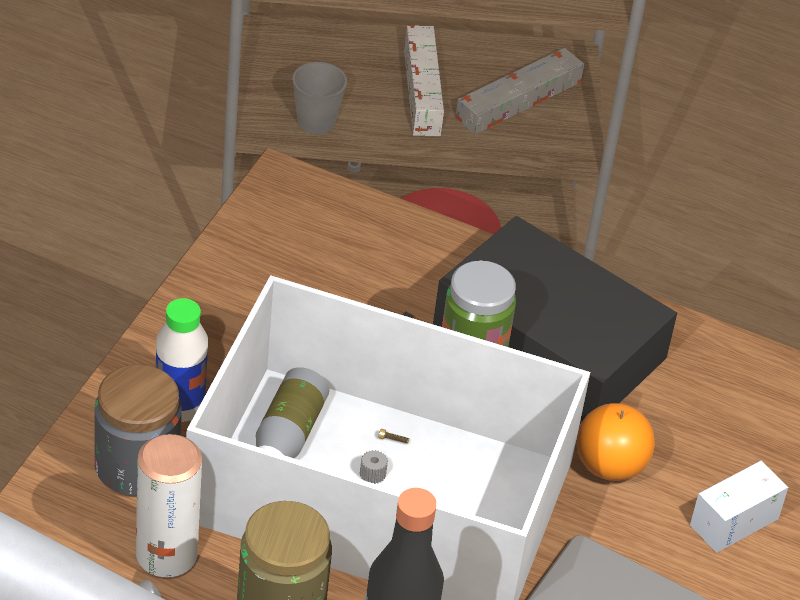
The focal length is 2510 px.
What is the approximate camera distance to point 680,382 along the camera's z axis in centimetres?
236.6

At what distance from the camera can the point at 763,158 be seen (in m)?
3.925

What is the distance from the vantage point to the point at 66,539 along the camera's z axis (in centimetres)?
217.1

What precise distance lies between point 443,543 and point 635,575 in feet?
0.623

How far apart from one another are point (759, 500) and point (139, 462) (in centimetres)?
55.2

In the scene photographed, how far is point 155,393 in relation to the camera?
7.102ft

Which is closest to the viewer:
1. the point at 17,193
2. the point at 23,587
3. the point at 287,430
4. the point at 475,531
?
the point at 23,587

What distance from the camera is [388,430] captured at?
228.7 centimetres

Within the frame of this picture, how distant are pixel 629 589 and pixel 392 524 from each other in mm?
224

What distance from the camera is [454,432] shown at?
2293mm

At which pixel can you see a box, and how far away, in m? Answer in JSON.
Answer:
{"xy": [575, 312], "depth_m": 2.328}

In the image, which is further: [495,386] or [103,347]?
[103,347]

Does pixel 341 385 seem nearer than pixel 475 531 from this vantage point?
No

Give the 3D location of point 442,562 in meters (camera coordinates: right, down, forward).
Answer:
(0.036, 0.222, 2.120)

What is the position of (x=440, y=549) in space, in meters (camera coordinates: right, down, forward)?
(0.034, 0.210, 2.109)

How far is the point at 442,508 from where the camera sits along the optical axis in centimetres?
207.6

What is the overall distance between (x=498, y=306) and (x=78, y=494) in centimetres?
40.5

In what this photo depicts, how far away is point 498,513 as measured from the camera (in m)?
2.230
